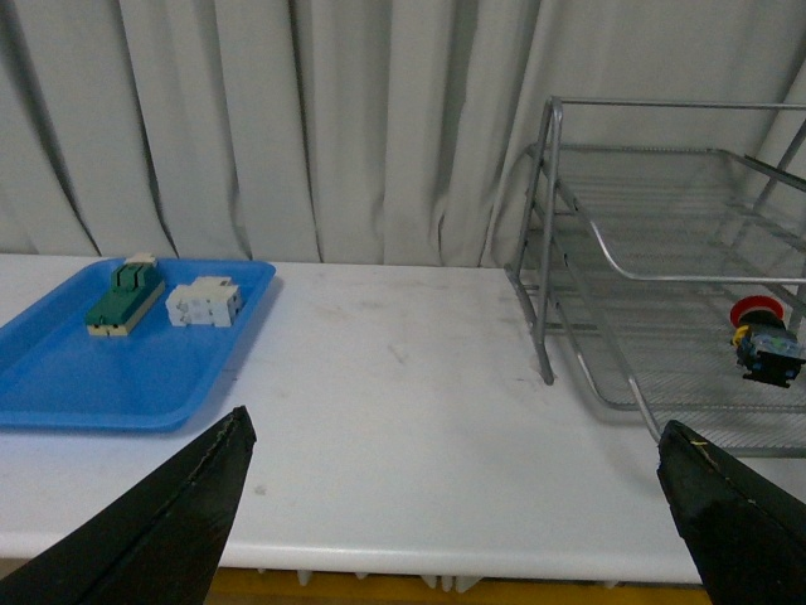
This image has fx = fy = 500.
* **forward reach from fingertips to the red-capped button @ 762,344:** 24.1 centimetres
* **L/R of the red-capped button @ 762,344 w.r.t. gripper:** right
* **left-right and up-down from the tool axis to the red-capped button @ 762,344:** 26.9 centimetres to the right, 14.5 centimetres down
